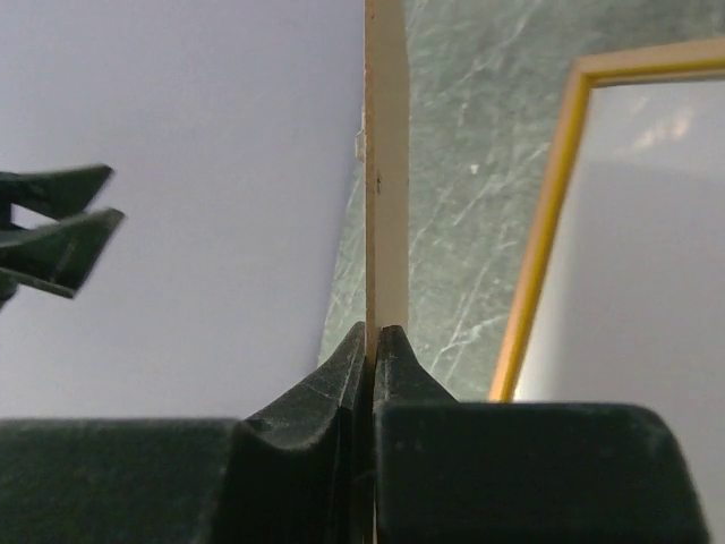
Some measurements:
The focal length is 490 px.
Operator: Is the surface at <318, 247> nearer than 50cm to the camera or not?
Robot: no
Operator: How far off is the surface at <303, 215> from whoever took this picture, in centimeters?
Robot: around 84.9cm
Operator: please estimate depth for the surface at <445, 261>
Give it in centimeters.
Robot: around 58.5cm
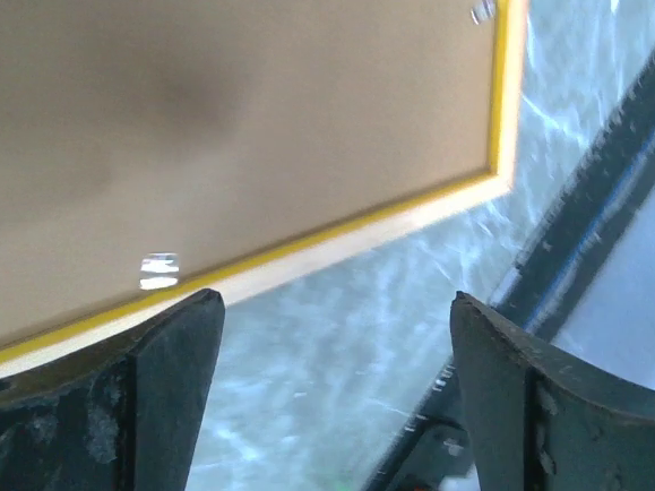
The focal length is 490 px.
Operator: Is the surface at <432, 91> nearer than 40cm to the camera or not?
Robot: yes
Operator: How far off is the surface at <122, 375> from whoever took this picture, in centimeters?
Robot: around 8.8cm
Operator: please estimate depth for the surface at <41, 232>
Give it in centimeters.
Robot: around 18.8cm
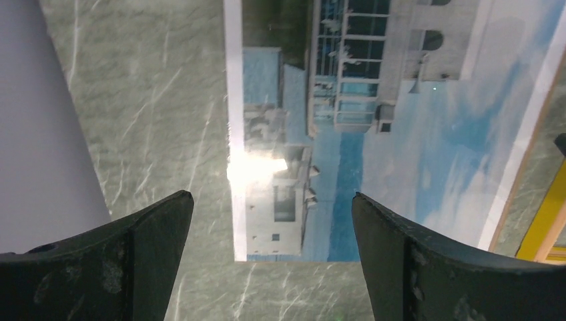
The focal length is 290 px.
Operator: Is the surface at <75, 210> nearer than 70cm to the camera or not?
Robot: yes
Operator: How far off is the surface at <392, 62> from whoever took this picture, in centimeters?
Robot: around 25.6cm
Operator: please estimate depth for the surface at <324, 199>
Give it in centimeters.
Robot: around 30.8cm
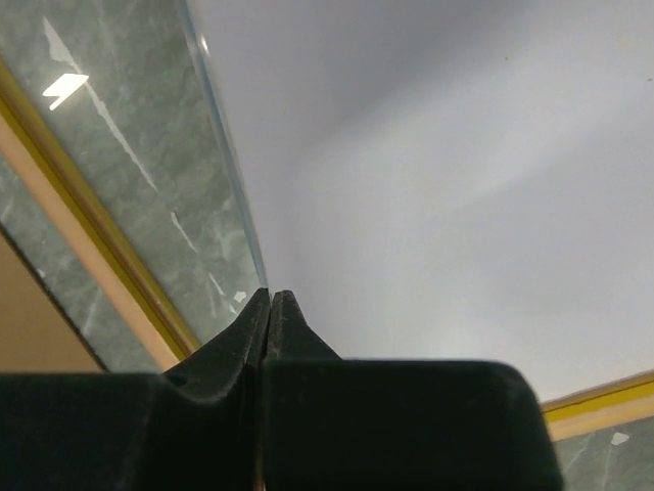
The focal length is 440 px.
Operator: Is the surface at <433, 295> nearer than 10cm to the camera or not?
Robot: no
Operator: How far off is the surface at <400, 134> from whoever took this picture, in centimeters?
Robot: around 22.0cm
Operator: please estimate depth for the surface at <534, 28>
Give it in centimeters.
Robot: around 19.9cm
